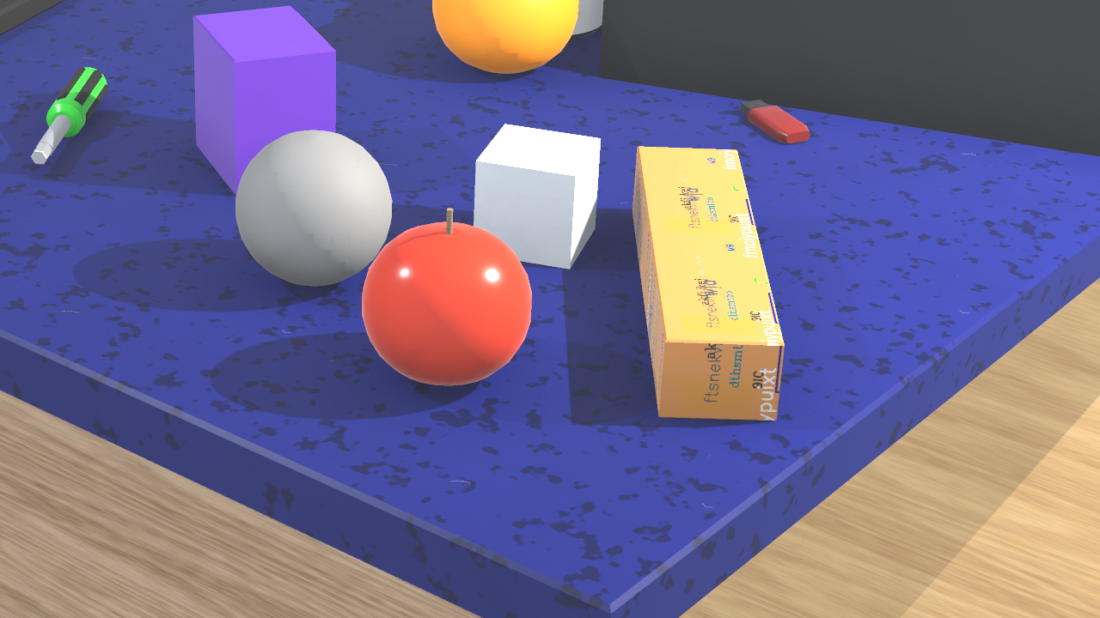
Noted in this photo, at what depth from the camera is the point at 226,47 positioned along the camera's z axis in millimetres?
1038

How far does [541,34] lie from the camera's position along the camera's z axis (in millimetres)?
1176

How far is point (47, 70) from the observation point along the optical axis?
118.3 cm

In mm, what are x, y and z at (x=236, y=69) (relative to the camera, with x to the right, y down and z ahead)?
(-142, -109, 1026)

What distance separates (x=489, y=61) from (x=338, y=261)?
26.8 cm

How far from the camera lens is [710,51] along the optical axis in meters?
1.187

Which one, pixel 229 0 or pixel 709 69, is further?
pixel 229 0

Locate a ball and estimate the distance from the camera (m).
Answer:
(314, 208), 0.935 m

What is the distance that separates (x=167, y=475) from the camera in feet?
8.390

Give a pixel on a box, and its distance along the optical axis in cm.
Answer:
(705, 287), 91.6 cm

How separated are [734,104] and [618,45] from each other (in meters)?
0.070

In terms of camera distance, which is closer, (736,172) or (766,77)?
(736,172)

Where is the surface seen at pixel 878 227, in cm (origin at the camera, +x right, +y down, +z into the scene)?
(15.4, -3.8, 105.9)

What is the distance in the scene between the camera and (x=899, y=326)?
96.9 centimetres

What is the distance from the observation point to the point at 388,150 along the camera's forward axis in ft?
3.646

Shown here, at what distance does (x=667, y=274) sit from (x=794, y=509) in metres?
0.115

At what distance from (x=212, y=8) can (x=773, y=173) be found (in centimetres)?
36.0

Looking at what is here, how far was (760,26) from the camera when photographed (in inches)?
46.17

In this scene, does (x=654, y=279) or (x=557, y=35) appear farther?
(x=557, y=35)
